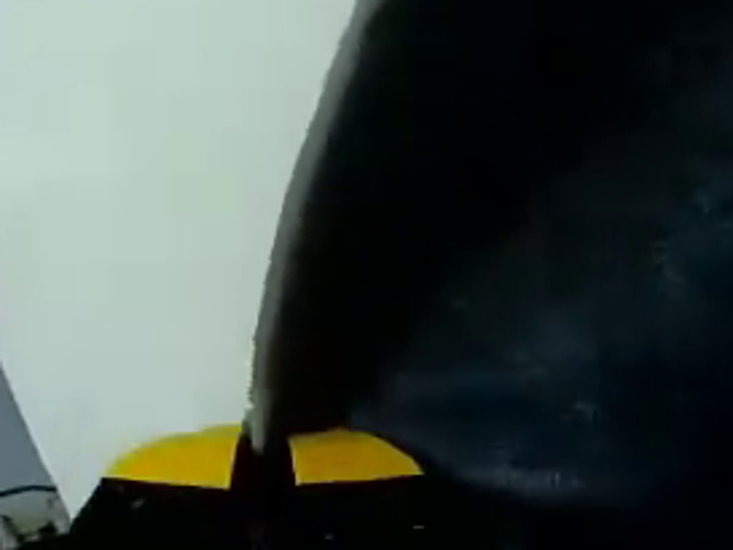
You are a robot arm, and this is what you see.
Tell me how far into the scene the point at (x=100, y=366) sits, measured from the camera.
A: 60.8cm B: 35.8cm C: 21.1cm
C: 21.1cm
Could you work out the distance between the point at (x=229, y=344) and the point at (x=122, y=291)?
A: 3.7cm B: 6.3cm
B: 6.3cm
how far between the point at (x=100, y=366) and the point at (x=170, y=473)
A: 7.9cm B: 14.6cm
B: 14.6cm
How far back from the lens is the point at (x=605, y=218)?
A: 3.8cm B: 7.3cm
B: 7.3cm
